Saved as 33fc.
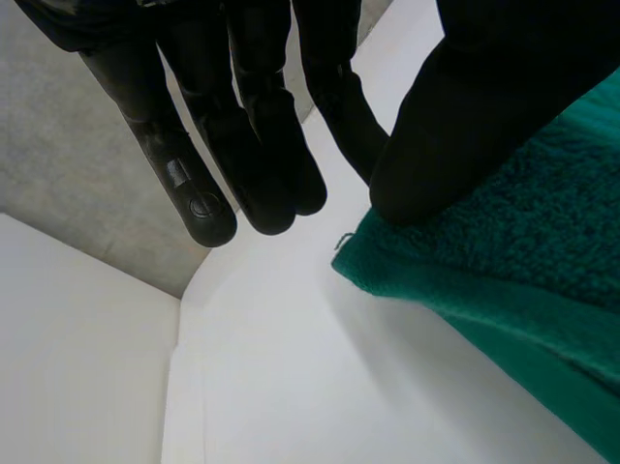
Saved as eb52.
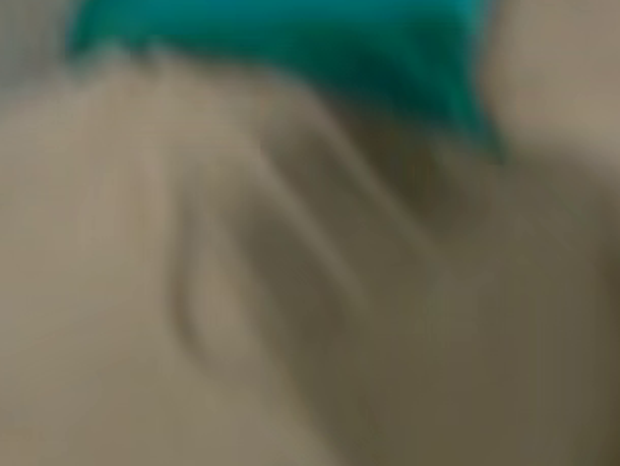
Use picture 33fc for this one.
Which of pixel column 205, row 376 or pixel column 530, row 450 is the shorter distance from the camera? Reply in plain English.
Pixel column 530, row 450 is nearer the lens.
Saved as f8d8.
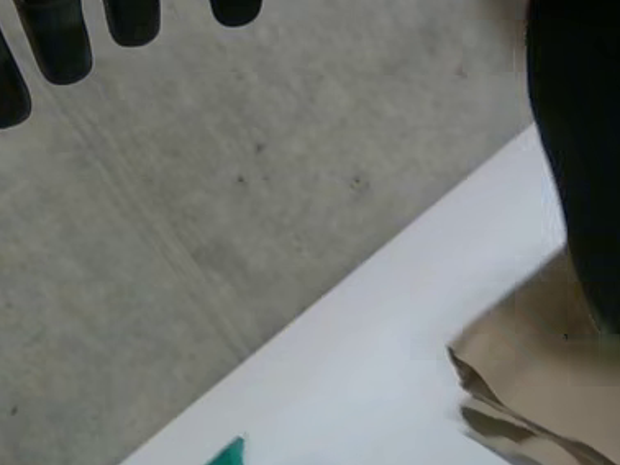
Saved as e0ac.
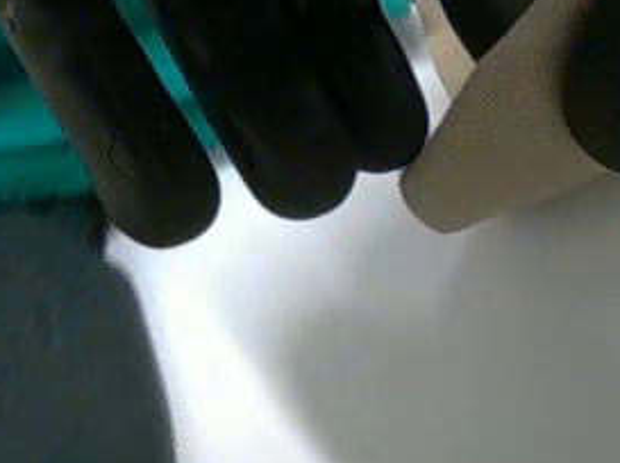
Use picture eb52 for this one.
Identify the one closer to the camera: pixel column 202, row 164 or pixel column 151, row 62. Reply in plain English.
Should be pixel column 202, row 164.
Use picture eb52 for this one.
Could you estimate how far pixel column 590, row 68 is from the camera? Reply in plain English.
22.6 cm or so.
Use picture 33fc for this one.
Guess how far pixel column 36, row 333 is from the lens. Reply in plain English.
The camera is 39.6 cm from pixel column 36, row 333.
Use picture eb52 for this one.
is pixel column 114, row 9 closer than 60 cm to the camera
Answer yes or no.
yes
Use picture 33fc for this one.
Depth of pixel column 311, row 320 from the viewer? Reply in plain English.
Approximately 27.7 cm.
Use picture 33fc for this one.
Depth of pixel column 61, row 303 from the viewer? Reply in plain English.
Maybe 45.7 cm.
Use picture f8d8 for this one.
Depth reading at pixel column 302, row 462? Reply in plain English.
Looks like 38.5 cm.
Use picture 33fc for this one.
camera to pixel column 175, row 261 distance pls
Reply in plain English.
Depth: 64.0 cm.
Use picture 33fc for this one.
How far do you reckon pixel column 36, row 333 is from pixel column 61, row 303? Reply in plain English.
Roughly 6.6 cm in a straight line.
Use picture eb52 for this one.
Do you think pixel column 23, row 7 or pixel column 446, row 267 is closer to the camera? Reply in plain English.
Pixel column 446, row 267 is in front.
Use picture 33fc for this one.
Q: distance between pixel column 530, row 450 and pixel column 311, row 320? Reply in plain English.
approx 16.5 cm
